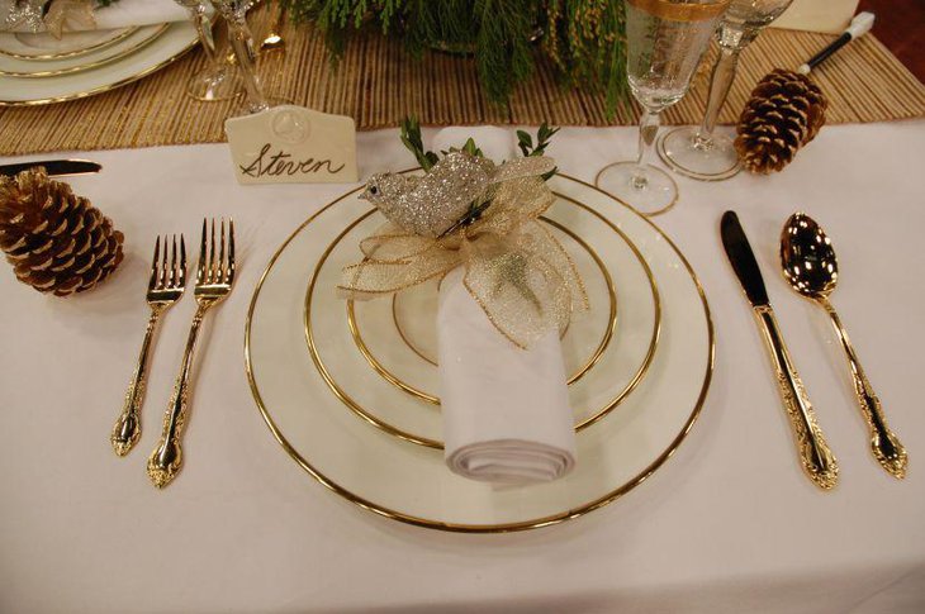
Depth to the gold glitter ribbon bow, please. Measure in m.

0.421

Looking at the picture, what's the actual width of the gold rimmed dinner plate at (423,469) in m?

0.250

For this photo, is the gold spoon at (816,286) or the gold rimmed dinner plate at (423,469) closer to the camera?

gold rimmed dinner plate

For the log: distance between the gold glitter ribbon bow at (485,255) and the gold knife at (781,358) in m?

0.201

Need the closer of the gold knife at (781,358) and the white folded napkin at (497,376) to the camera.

white folded napkin

